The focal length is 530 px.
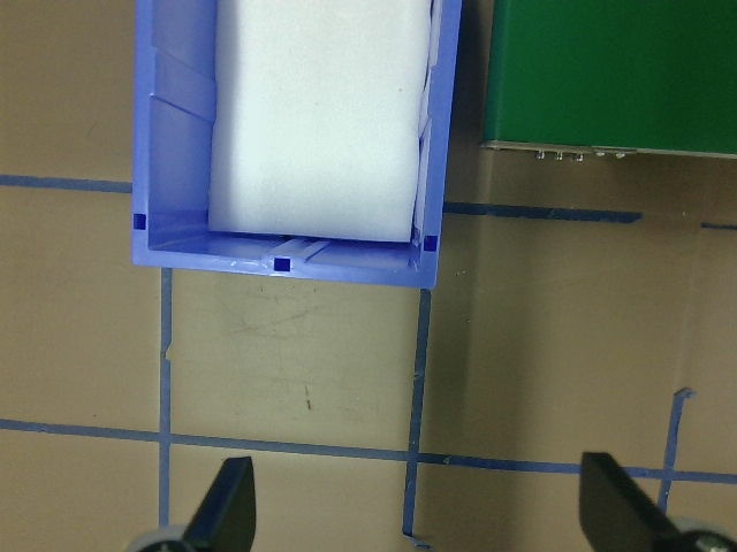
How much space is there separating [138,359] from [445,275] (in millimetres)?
299

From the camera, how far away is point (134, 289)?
0.495 m

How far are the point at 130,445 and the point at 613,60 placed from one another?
1.755ft

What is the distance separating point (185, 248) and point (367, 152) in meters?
0.166

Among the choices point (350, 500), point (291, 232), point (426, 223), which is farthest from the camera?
point (350, 500)

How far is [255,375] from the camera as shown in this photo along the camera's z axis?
501mm

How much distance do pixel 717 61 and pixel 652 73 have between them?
0.046m

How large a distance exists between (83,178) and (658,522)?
1.683 feet

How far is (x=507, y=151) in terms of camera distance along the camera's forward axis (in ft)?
1.495

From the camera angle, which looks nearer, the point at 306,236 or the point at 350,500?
the point at 306,236

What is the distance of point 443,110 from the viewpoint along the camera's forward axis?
0.337m

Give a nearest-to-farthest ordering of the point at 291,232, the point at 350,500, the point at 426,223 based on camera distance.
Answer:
the point at 426,223 → the point at 291,232 → the point at 350,500

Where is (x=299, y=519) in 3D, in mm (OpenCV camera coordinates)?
(-71, 237, 518)

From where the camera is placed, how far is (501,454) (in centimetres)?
49.8

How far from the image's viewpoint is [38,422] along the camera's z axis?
51.9cm

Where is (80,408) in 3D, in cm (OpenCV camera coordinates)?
(-28.4, 12.8, 51.5)

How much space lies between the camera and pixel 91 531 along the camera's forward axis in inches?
20.98

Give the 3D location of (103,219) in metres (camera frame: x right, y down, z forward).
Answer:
(-0.247, -0.053, 0.487)

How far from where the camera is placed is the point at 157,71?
0.341 meters

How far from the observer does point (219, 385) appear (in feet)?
1.654

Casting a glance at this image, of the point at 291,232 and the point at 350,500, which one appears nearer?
the point at 291,232

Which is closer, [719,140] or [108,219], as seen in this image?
[719,140]

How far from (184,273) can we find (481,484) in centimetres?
34.1
